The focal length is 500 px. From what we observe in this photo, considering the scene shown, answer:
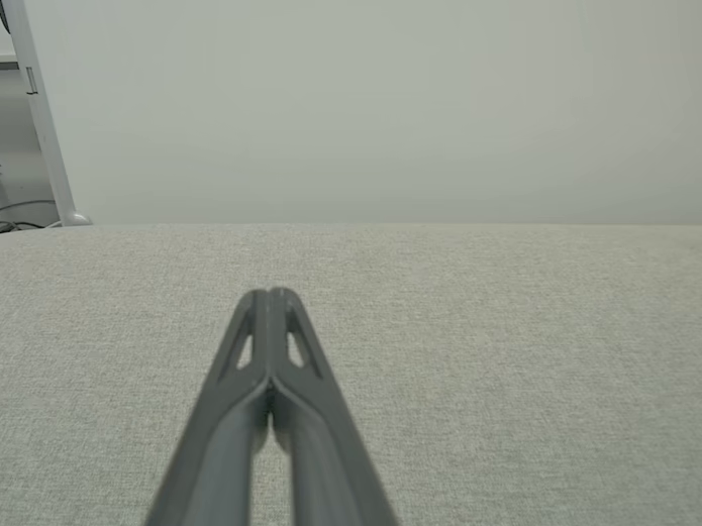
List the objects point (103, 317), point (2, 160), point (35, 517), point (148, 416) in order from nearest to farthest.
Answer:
point (35, 517), point (148, 416), point (103, 317), point (2, 160)

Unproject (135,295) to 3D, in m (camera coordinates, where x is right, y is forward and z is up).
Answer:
(-0.156, 0.339, -0.023)

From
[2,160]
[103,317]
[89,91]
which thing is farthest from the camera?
[2,160]

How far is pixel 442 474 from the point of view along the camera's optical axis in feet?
0.807

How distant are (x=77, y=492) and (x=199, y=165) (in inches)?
20.36

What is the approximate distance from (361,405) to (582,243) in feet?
0.928

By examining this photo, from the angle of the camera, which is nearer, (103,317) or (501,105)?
(103,317)

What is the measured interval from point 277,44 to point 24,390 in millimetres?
479

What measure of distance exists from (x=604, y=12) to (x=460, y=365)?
49.0 cm

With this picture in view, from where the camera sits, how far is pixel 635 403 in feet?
0.971

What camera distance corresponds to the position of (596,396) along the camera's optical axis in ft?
0.976

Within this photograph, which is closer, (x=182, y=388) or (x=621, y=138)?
(x=182, y=388)

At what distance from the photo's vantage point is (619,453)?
10.50 inches

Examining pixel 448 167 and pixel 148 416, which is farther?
pixel 448 167

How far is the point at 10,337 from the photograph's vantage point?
0.295 meters

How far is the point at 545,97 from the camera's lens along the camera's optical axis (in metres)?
0.644

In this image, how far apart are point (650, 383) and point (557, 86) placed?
43.4 cm

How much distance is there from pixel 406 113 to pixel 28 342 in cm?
50.7

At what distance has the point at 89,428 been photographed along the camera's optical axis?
0.795 ft

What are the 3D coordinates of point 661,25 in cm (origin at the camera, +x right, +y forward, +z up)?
(33.8, 60.9, 26.2)

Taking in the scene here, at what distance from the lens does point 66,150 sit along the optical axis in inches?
25.12

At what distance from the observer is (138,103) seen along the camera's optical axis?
1.993 ft

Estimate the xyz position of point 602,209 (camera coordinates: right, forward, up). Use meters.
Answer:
(0.331, 0.732, 0.072)
